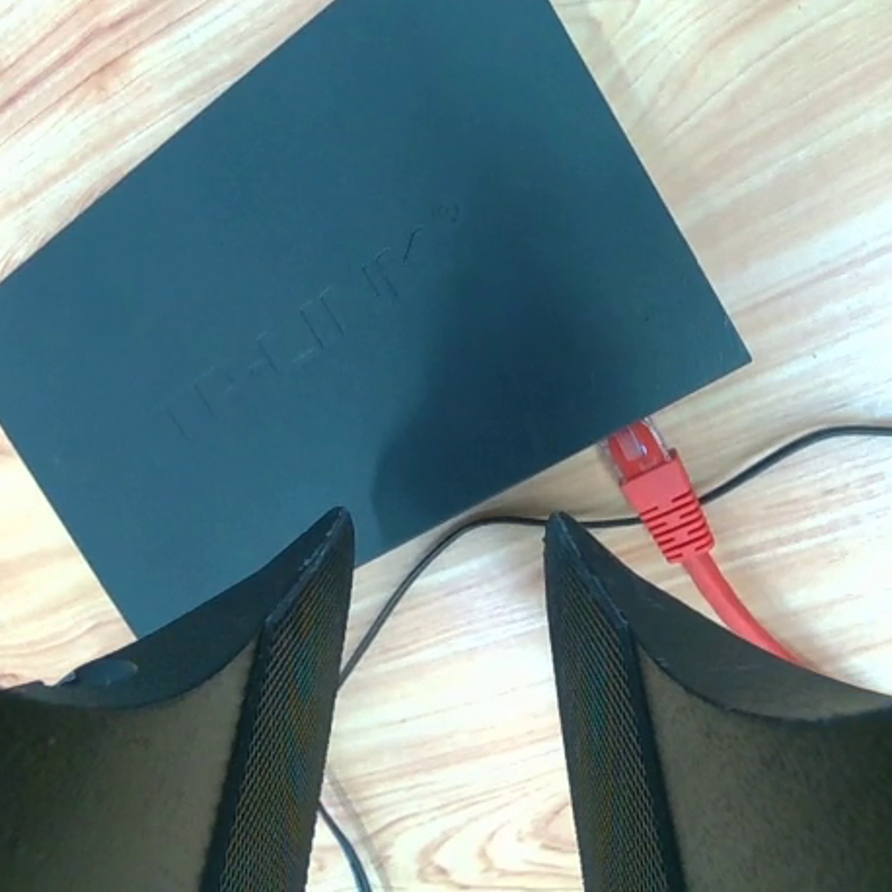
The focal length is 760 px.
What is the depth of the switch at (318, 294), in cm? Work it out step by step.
Actual size ≈ 9.8 cm
Edge pixels: (210, 105), (447, 519)
Size in the image = sqrt((447 - 210)^2 + (519 - 105)^2) = 477 px
Distance from the camera = focal length * actual size / size in the image = 760 * 9.8 / 477 = 15.6 cm
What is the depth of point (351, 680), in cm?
20.7
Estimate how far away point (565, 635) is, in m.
0.125
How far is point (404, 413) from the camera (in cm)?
15.8
